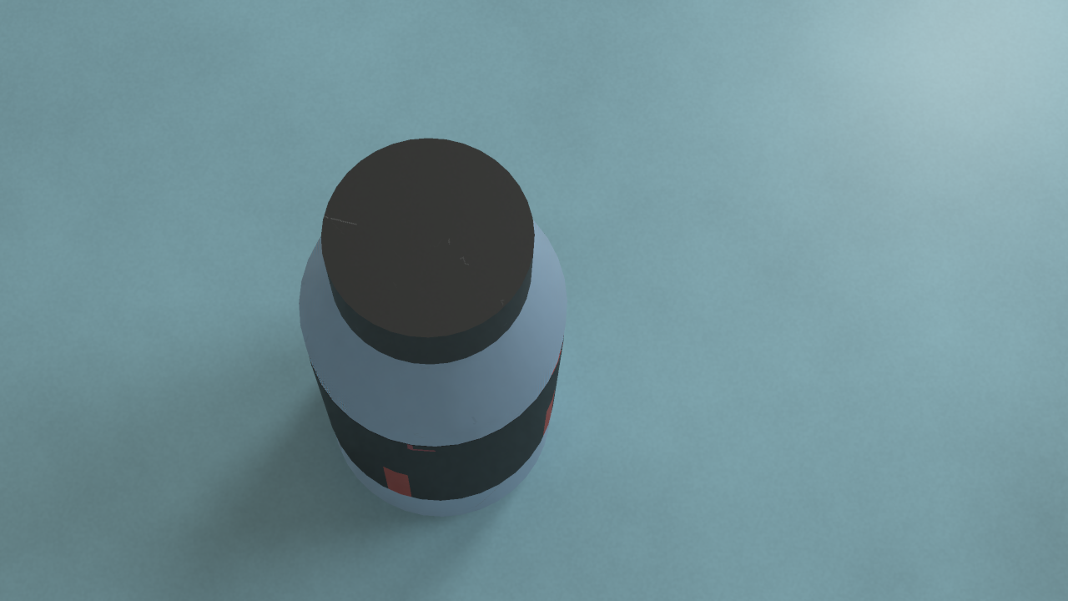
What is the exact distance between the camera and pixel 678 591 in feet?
1.023

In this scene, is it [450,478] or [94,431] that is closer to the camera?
[450,478]

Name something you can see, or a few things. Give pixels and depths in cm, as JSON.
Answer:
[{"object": "bottle", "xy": [435, 326], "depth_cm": 22.9}]

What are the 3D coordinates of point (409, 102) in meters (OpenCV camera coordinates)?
(-0.026, -0.041, 0.343)

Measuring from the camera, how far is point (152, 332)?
32.5 cm

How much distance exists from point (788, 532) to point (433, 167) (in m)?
0.119

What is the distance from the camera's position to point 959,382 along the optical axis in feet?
1.072

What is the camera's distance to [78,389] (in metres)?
0.321

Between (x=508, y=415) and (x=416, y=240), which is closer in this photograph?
(x=416, y=240)

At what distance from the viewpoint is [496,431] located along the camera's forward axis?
263mm

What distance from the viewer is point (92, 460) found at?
0.316 meters

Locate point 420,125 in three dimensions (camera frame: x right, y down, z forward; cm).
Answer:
(-2.3, -3.6, 34.1)

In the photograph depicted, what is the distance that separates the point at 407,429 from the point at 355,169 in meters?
0.043

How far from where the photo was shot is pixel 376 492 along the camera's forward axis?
1.023 feet

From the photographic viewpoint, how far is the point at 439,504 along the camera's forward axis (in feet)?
0.999

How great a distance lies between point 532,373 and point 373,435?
29 millimetres

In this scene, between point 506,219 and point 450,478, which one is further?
point 450,478

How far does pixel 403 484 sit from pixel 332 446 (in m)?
0.031
